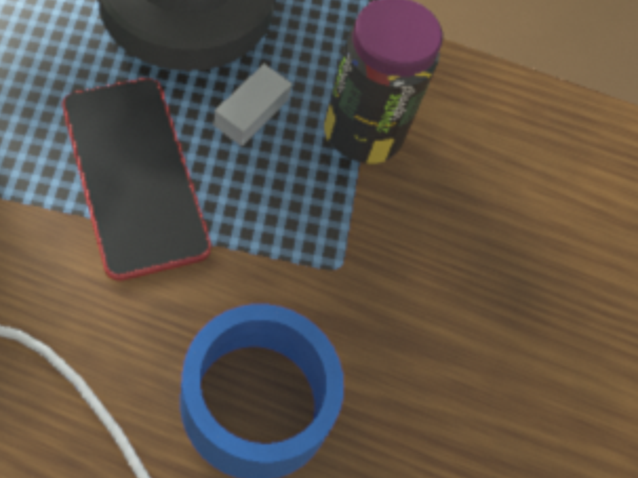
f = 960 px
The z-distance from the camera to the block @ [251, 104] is 694 mm.
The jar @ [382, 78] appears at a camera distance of 616 mm.
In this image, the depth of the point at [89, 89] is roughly 693 mm.
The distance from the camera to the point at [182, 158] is 679 mm.
